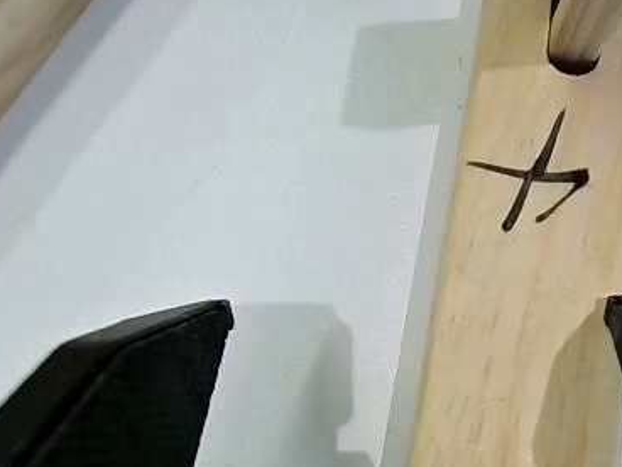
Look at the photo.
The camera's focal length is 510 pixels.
- closest to cam between pixel [443, 393] and pixel [308, 110]? Reply in plain English.
- It looks like pixel [443, 393] is nearer.
- closest to cam between pixel [328, 190] and pixel [570, 202]? Reply in plain English.
- It looks like pixel [570, 202] is nearer.
- closest to cam between pixel [357, 21] and pixel [534, 291]? Reply in plain English.
- It looks like pixel [534, 291] is nearer.
